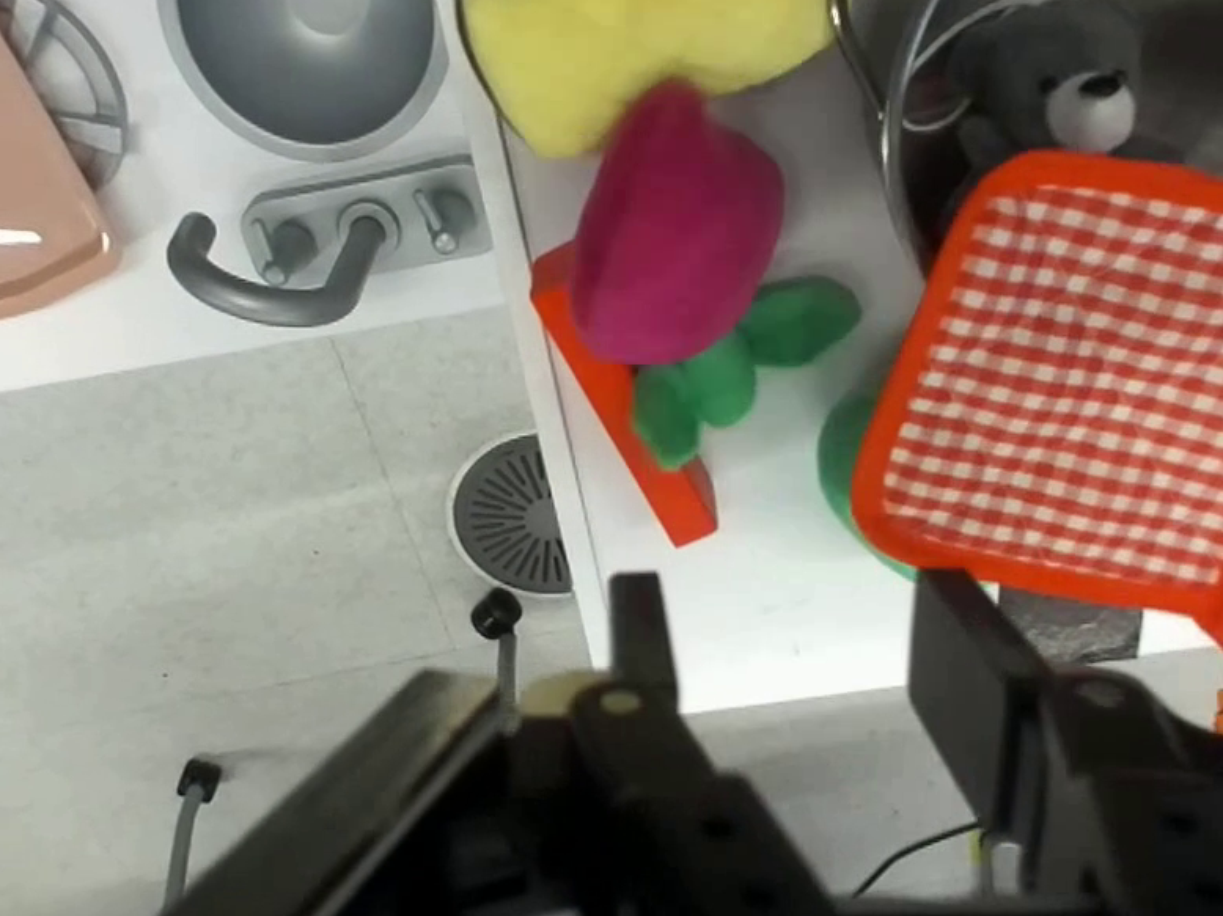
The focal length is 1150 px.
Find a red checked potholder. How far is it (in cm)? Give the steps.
Pixel: (1148, 313)
Edge pixels: (1070, 597), (1185, 168)
Apparent size = √((1185 − 1070)² + (597 − 168)²) = 444 px
Physical size ≈ 10.4 cm
Depth = focal length × physical size / apparent size = 1150 × 10.4 / 444 = 26.9 cm
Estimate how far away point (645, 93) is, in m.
0.255
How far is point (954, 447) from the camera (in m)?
0.277
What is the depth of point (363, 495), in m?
1.361
